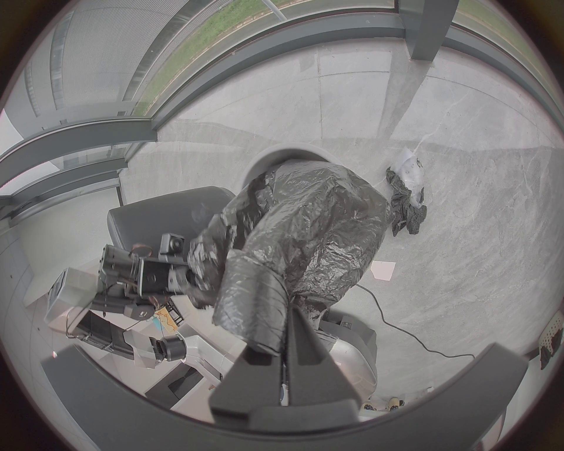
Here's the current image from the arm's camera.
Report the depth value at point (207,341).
around 36.9 centimeters

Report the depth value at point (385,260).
around 40.8 centimeters

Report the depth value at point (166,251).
around 19.6 centimeters

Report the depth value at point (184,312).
around 240.3 centimeters

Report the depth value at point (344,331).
around 36.2 centimeters

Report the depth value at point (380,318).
around 46.9 centimeters

